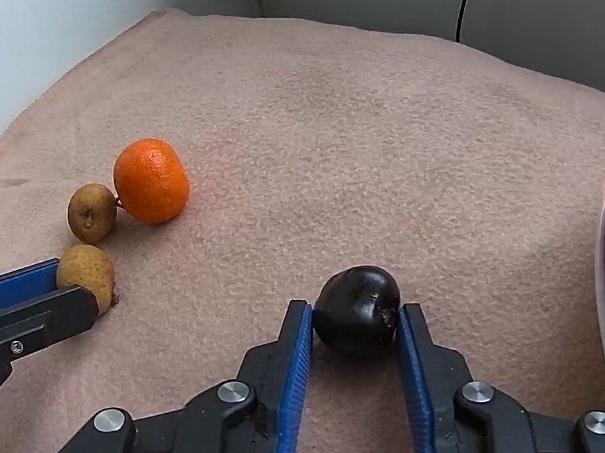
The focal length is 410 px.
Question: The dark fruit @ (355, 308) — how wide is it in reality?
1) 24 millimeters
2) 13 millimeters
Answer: 1

